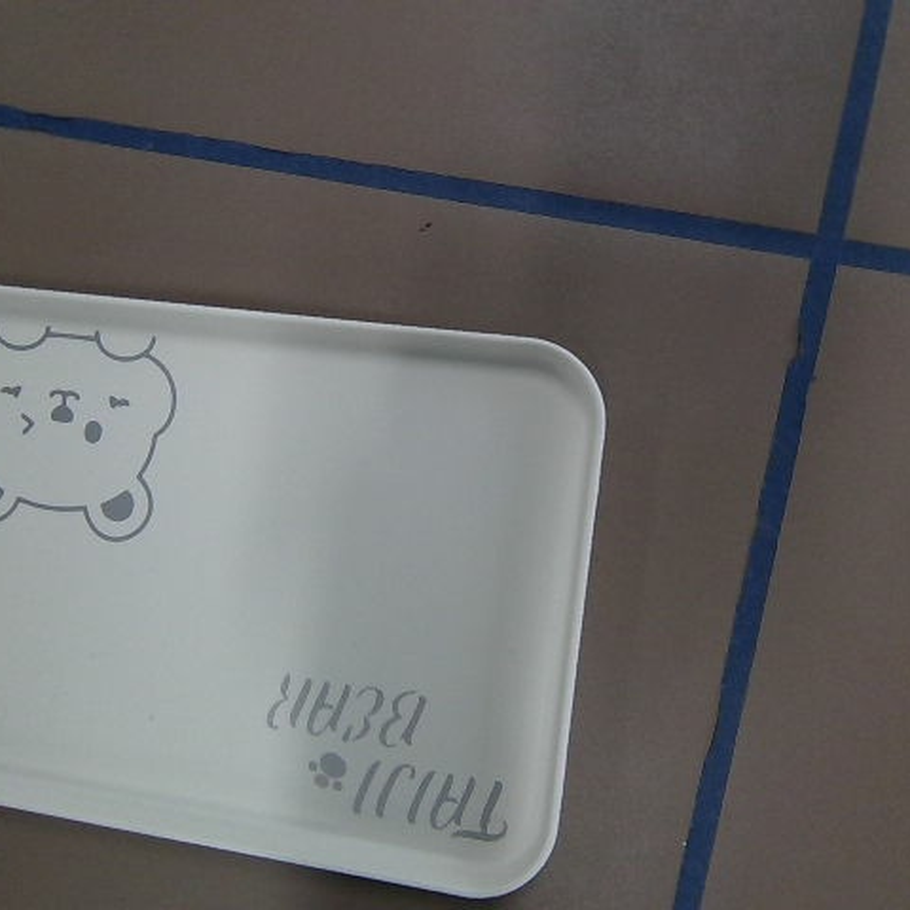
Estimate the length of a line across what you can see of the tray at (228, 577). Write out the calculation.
Actual size ≈ 22.3 cm
Edges: (198, 842), (260, 313)
Size in pixels = √((260 − 198)² + (842 − 313)²) = 533 px
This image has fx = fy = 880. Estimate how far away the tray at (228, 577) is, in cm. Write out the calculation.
Depth = focal length × actual size / size in pixels = 880 × 22.3 / 533 = 36.8 cm
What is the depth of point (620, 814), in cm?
34.9
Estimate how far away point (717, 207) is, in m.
0.35
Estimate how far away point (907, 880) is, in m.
0.34
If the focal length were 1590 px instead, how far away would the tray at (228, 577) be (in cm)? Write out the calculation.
Depth = focal length × actual size / size in pixels = 1590 × 22.3 / 533 = 66.5 cm
